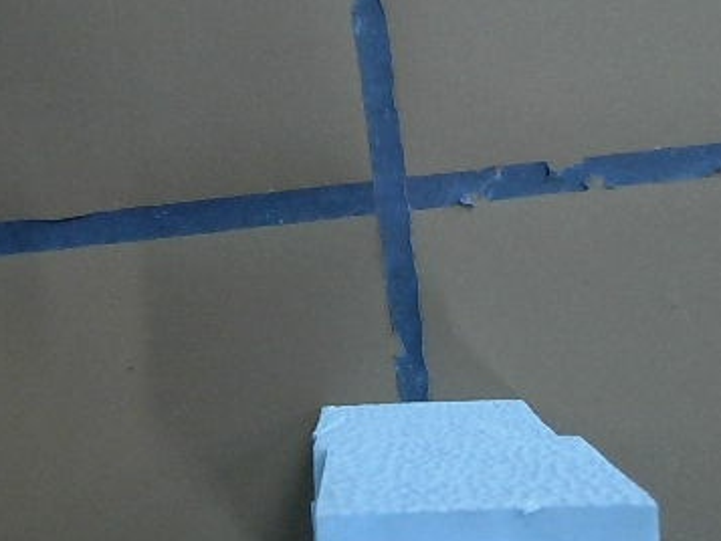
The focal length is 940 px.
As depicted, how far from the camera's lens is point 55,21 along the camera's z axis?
0.27 m

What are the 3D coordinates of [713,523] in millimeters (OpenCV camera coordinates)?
(106, 76, 281)

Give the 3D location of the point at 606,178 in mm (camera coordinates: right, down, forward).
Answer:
(73, -27, 275)

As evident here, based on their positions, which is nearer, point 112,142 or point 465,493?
point 465,493

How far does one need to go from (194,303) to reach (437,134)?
0.284 feet

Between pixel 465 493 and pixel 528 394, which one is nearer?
pixel 465 493

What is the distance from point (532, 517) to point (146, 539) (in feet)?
0.49

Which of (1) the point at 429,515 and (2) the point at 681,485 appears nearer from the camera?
(1) the point at 429,515

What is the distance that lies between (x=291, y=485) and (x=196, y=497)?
28mm

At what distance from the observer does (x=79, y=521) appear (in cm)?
28.3

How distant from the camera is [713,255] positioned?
0.28 meters

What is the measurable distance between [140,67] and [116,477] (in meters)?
0.12

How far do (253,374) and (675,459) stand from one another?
128 mm

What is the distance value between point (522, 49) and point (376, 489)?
5.78 inches

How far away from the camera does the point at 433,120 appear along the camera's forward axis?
0.28 m

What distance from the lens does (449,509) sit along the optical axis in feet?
0.56

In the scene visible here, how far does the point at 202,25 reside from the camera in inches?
10.77

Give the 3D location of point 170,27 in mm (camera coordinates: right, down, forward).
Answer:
(-55, -71, 274)

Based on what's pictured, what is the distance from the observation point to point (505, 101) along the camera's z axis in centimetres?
27.4

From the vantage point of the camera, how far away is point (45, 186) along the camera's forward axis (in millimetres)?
277

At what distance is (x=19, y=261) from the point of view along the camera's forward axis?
27.8 cm
